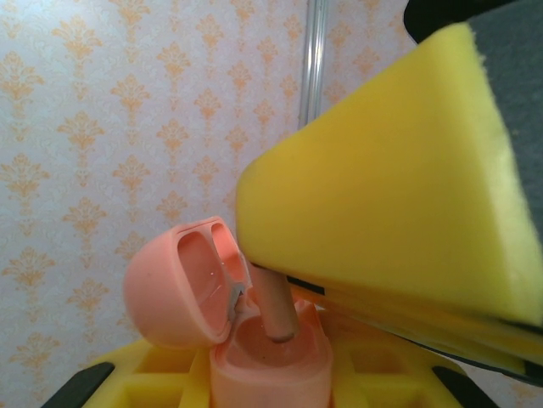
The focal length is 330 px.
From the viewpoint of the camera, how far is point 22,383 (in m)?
0.46

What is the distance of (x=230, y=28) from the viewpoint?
2.008ft

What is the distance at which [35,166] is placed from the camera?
1.422 feet

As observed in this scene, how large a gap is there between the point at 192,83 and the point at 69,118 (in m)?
0.21

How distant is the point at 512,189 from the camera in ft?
0.10

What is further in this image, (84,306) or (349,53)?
(349,53)

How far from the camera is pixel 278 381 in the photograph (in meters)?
0.05

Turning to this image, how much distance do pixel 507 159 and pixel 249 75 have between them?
2.237ft

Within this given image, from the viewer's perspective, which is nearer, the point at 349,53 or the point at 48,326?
the point at 48,326

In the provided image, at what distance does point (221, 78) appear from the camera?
619mm

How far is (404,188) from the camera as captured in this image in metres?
0.04

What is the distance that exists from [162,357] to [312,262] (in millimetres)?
44

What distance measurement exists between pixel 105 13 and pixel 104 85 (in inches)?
3.82

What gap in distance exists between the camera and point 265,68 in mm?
691

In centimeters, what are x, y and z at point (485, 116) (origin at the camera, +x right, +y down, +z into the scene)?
(2.2, -0.9, 3.4)

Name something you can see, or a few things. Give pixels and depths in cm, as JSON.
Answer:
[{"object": "coral-pink charging case", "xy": [271, 361], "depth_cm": 6.0}]

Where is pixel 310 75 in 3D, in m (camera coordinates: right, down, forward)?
(0.101, -0.299, 0.768)

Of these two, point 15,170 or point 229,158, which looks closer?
point 15,170
